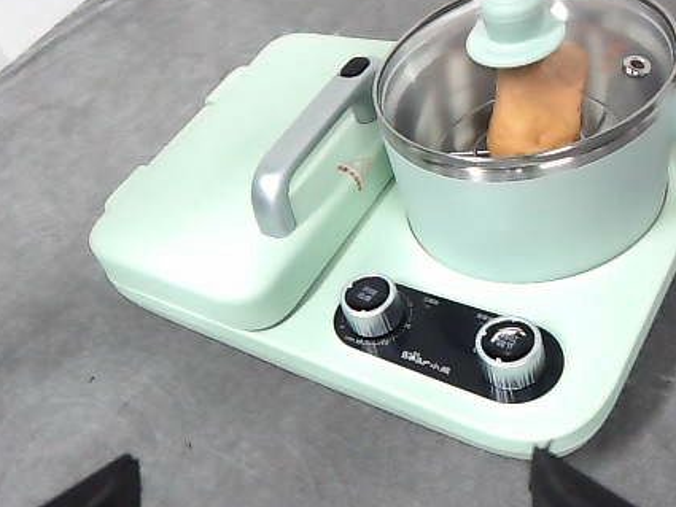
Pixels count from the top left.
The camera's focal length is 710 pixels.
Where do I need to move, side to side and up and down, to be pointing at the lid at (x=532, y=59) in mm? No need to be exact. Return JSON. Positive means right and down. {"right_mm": 98, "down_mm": -56}
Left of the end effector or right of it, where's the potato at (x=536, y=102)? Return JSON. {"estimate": "right"}
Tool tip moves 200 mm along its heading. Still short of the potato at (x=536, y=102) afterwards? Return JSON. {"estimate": true}
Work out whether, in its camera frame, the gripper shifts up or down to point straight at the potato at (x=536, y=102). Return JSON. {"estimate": "up"}
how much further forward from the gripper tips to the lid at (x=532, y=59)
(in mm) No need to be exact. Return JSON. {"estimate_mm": 273}
